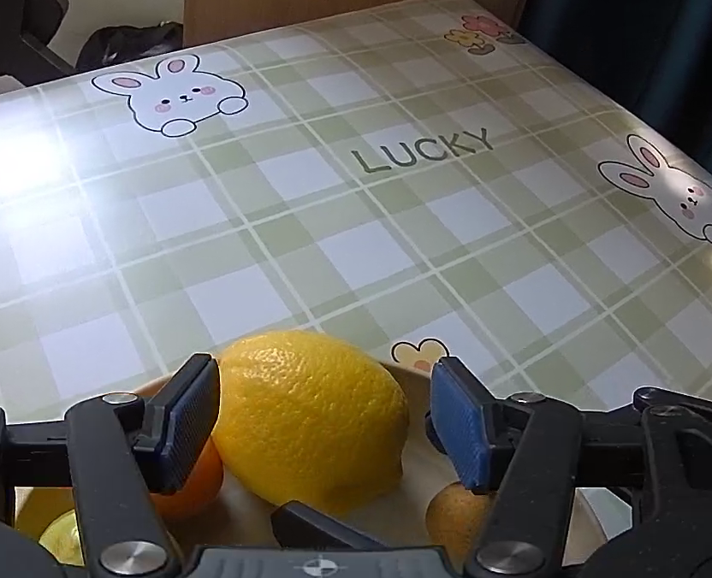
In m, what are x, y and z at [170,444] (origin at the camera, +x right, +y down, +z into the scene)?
(-0.030, 0.026, 0.101)

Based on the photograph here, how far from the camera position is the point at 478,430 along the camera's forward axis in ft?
0.362

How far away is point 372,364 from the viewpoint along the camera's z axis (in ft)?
0.647

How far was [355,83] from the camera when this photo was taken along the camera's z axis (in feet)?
1.275

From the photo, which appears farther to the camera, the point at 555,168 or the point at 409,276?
the point at 555,168

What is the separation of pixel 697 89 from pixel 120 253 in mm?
447

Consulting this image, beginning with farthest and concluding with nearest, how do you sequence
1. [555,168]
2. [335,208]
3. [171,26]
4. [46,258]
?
[171,26] > [555,168] > [335,208] > [46,258]

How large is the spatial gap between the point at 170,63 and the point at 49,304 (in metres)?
0.202

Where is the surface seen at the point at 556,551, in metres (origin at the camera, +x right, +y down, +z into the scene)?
(0.022, 0.029, 0.063)

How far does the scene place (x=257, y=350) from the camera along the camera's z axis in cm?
19.3

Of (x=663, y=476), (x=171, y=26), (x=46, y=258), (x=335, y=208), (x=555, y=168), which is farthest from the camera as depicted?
(x=171, y=26)

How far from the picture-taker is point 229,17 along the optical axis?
1.754 ft

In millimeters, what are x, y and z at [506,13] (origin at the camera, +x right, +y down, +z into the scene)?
(144, -254, 549)

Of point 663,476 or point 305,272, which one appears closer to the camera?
point 663,476

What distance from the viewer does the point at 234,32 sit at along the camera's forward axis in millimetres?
545

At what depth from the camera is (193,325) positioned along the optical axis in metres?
0.255

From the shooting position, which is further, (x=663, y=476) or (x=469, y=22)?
(x=469, y=22)

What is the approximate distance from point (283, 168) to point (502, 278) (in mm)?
124

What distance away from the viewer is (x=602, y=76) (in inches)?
20.43

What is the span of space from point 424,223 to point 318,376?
0.148m

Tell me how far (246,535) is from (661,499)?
0.521 ft

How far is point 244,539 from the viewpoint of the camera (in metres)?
0.199

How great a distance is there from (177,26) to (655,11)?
0.901 metres
